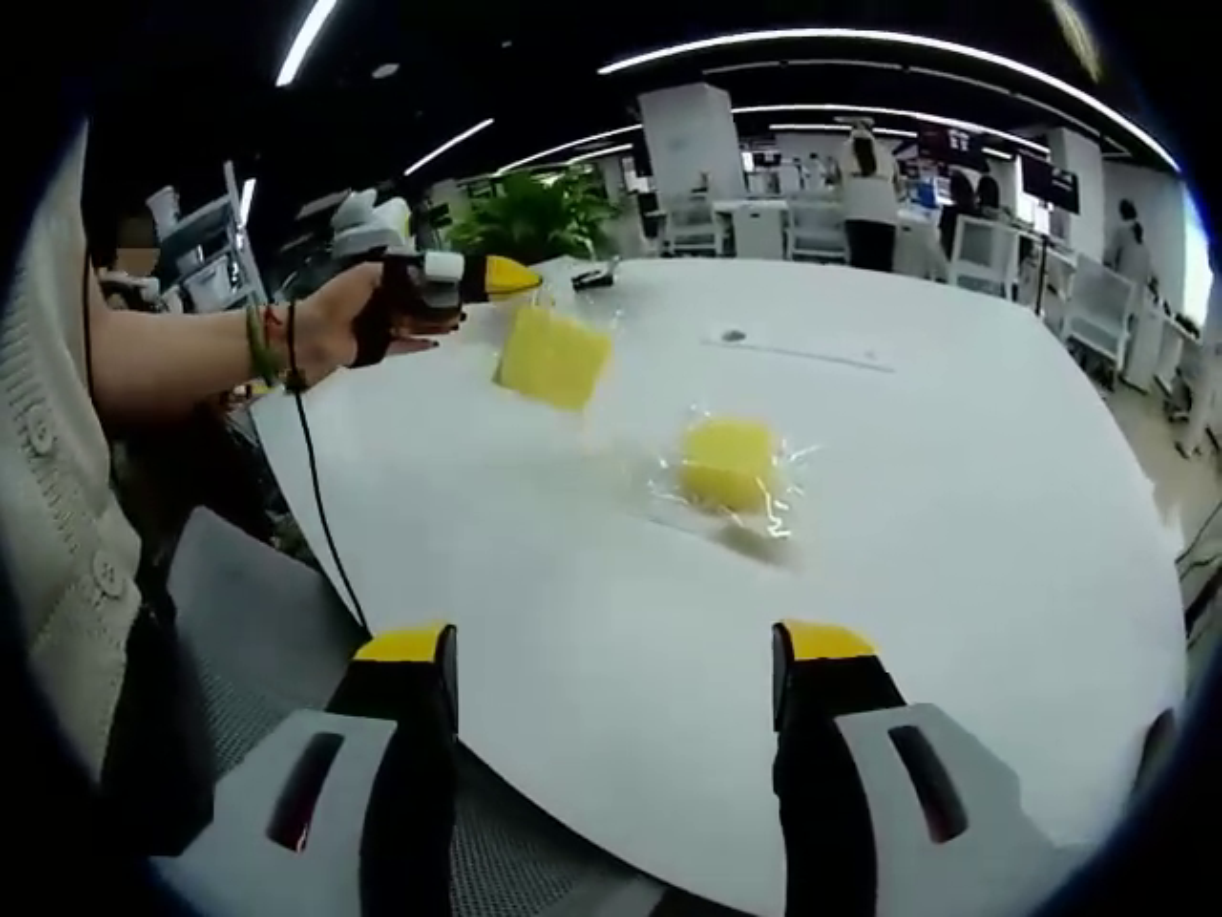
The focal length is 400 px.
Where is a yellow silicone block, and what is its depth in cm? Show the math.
Pixel: (554, 358)
Endpoints: (506, 340), (599, 375)
Apparent size = √((599 - 506)² + (375 - 340)²) = 99 px
Actual size ≈ 8.2 cm
Distance from the camera = focal length × actual size / apparent size = 400 × 8.2 / 99 = 33.1 cm
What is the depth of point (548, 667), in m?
0.24
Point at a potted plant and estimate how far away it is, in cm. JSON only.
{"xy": [537, 220], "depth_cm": 70.9}
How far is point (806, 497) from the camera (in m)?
0.31
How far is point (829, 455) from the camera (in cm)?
34.5
